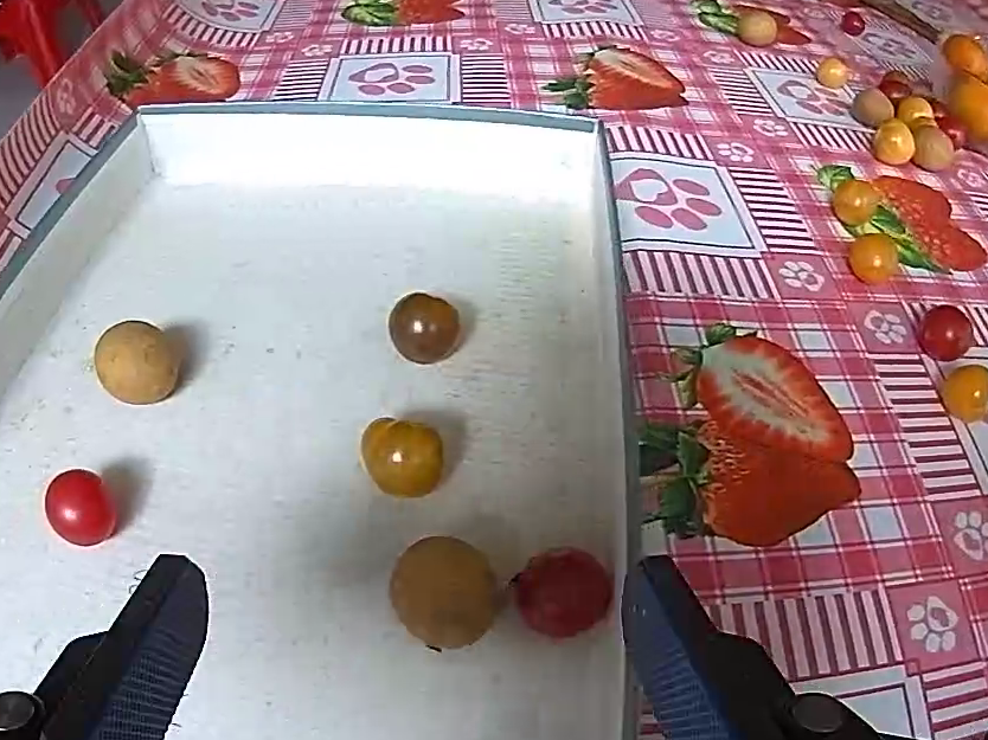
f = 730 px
Input: Sweeping a vertical line from the image's left edge toward its right, would it reach the yellow tomato seen at (402,457) before the red tomato seen at (78,507)?
Output: no
Input: If a laser pointer held at the tan longan put its dot on the brown tomato seen at (423,327), in which direction across the image was it shining, right or left?
Output: right
Input: In a mirror-image copy of this picture, where would the red tomato seen at (78,507) be relative to the yellow tomato seen at (402,457): left or right?
Output: right
Input: If a horizontal line swept down the image from its top edge, which would it touch first, the tan longan or the red fruit seen at (563,593)?
Output: the tan longan
Input: Which way should the wrist shift in the image, right or left, to go from hovering above the tan longan to hovering above the brown tomato seen at (423,327)?
Output: right
